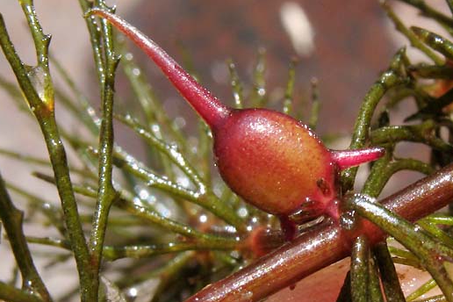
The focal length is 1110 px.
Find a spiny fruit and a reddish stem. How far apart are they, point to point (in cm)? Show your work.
Spiny fruit: pixel (262, 148), depth ≈ 3.7 cm
Reddish stem: pixel (341, 241), depth ≈ 4.0 cm
Offset in the image plane ≈ 0.4 cm
Depth offset = 4.0 − 3.7 = 0.3 cm
Distance = √(offset in the image plane² + depth offset²) = √(0.4² + 0.3²) = 0.5 cm
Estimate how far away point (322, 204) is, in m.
0.039
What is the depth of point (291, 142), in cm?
3.8
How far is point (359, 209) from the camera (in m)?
0.038
